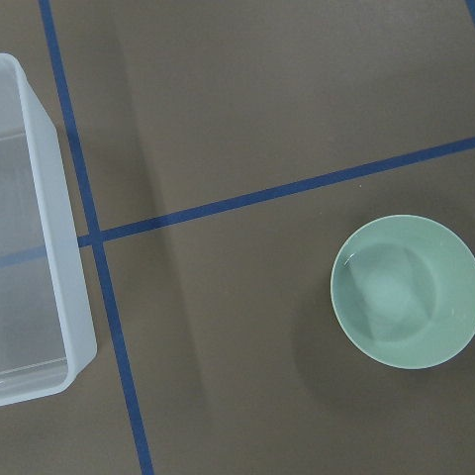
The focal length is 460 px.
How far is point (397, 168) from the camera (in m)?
0.415
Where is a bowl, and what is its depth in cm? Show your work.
Location: (408, 291)
Opposite edges: (408, 215), (408, 369)
Size in pixels = 369 - 215 = 154 px
Real size ≈ 12.0 cm
Depth = focal length * real size / size in pixels = 460 * 12.0 / 154 = 35.8 cm
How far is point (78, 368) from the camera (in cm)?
32.1
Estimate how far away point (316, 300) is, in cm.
40.0
